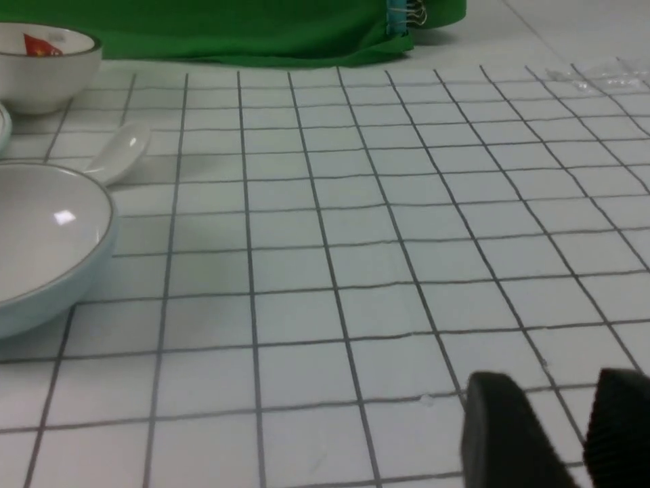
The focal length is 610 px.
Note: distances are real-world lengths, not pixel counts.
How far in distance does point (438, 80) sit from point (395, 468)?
427 millimetres

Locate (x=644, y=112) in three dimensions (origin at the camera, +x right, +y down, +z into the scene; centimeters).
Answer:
(28.4, -11.6, 54.7)

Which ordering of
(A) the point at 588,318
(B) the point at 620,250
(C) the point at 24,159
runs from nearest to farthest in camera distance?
(A) the point at 588,318
(B) the point at 620,250
(C) the point at 24,159

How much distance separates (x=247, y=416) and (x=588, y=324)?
0.190 metres

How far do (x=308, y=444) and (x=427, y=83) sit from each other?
1.356ft

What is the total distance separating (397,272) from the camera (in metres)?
0.366

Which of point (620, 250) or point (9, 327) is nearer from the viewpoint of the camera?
point (9, 327)

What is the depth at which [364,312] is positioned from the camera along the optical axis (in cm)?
33.8

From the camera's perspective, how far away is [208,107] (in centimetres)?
53.6

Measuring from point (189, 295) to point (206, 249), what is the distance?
0.042 metres

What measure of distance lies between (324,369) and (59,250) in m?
0.179

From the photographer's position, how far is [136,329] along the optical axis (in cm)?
32.4

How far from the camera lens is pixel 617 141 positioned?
505 millimetres

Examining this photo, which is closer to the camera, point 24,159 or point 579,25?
point 24,159

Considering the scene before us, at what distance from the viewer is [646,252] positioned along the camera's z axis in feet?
1.268

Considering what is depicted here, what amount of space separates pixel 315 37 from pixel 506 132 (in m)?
0.228

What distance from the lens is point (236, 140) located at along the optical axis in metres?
0.490

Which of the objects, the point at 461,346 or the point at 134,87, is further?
the point at 134,87

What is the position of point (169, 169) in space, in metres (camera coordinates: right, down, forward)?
(-0.114, -0.055, 0.454)

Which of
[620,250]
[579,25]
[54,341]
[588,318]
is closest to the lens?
[54,341]

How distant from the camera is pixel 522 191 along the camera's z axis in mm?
440

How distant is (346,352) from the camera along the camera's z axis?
31.4 cm

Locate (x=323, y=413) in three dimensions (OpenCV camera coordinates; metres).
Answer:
(0.000, 0.079, 0.284)
